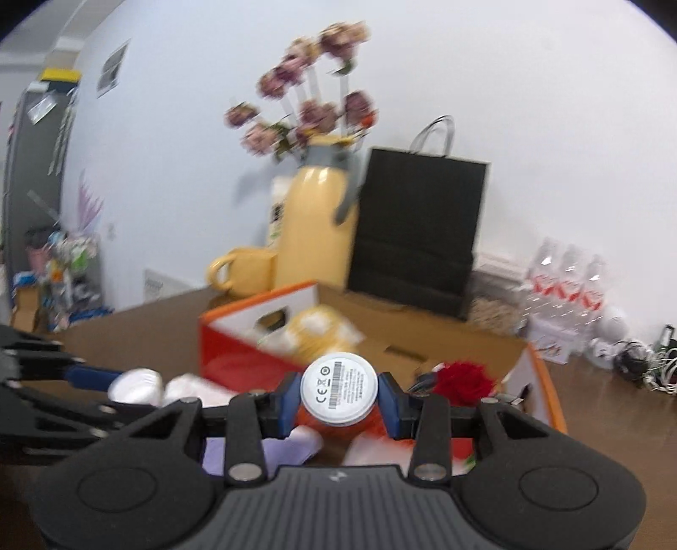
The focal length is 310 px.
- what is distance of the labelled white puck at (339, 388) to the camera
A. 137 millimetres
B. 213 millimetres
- A
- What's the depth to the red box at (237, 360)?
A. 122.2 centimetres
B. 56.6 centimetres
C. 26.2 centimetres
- C
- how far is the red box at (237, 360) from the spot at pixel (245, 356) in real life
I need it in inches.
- 0.5 inches.
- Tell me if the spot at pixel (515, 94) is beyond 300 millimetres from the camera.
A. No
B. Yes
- B
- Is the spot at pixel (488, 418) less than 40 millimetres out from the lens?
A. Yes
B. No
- B
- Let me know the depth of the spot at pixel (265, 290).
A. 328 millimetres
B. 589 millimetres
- B
